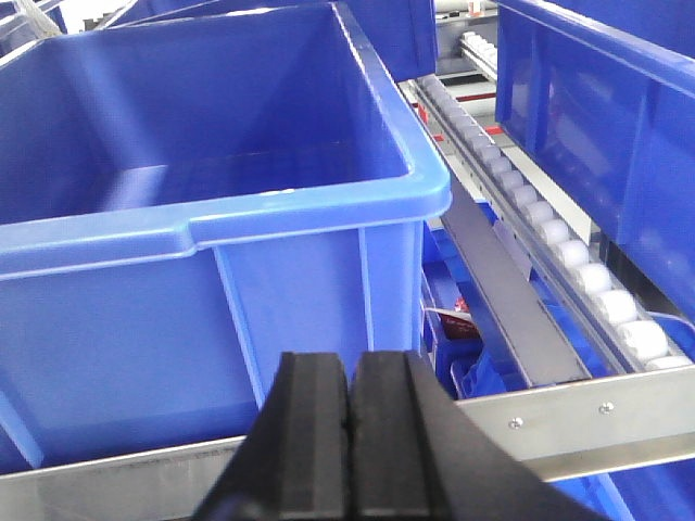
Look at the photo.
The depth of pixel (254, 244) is 25.3 cm.
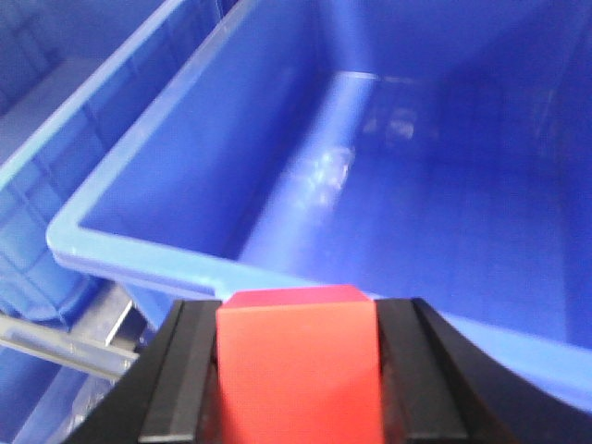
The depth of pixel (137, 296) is 29.6 cm.
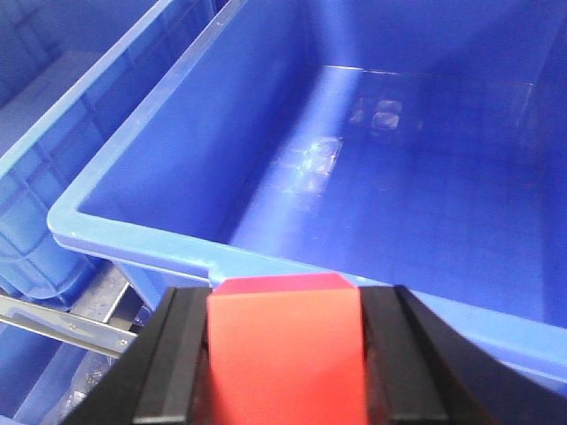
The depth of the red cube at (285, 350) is 9.2 cm.
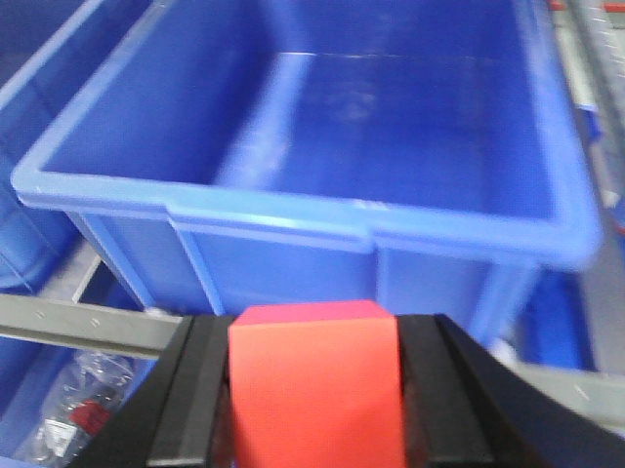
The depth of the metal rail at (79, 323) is 47.0 cm.
